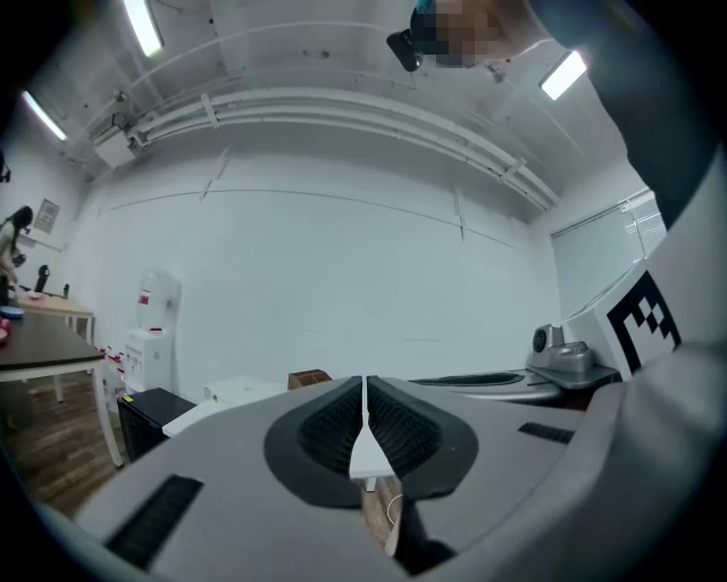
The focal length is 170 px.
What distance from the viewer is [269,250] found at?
1.17 metres

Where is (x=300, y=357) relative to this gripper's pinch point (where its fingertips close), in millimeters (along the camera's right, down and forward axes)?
(-440, 399, 980)

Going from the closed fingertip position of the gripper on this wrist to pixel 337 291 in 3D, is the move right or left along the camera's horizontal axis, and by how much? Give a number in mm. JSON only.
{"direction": "left", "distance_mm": 192}

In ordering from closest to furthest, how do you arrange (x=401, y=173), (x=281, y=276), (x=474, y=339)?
(x=281, y=276), (x=474, y=339), (x=401, y=173)

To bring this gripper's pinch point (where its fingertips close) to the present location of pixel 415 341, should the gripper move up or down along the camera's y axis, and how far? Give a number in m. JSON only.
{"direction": "down", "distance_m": 0.333}

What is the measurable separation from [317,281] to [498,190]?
2691 mm

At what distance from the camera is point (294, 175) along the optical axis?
51.81 inches

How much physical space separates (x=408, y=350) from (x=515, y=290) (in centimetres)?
149.4

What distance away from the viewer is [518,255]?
168.8 centimetres

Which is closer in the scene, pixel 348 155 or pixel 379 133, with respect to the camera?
pixel 379 133

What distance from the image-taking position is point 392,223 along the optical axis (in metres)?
1.40

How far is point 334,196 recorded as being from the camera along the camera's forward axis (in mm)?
1344

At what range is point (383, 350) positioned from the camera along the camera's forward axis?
47.34 inches

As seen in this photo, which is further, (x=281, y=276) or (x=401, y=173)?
(x=401, y=173)

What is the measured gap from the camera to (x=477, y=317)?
1409mm

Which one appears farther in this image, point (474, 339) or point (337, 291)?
point (474, 339)

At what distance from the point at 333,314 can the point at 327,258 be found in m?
0.41

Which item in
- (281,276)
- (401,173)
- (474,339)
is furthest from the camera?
(401,173)

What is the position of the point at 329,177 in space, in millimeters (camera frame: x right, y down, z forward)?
(-305, -1029, 1373)

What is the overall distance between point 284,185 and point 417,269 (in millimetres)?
1357

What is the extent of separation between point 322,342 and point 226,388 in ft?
2.13

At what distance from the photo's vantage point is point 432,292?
1.36 metres

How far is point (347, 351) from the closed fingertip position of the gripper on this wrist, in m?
1.12

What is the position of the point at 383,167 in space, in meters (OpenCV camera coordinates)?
(0.199, -1.253, 1.509)

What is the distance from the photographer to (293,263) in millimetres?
1190

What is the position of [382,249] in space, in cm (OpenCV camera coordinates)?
(14.8, -33.3, 133.5)

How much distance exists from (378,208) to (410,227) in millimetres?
325
